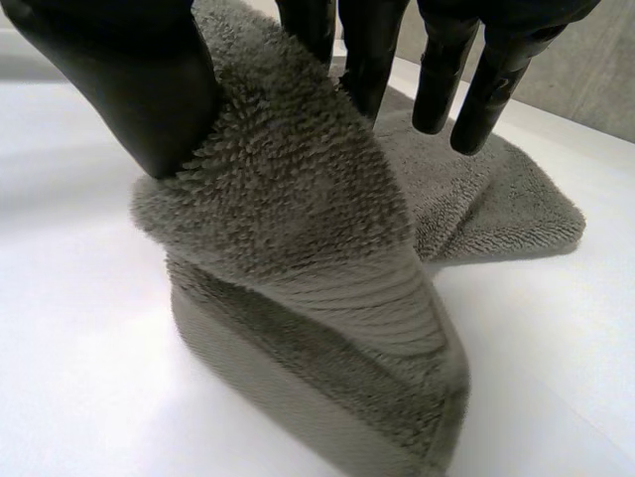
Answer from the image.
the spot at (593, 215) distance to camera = 38 centimeters
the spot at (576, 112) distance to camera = 61 centimeters
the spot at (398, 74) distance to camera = 74 centimeters
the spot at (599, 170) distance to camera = 47 centimeters
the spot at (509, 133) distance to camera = 54 centimeters
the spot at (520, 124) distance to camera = 58 centimeters
